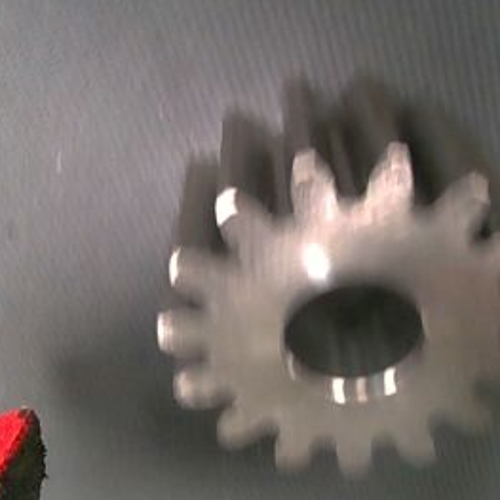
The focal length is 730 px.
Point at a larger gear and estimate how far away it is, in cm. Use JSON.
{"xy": [343, 314], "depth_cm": 9.0}
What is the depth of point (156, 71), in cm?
9.3
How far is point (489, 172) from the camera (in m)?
0.10
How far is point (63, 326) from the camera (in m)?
0.11
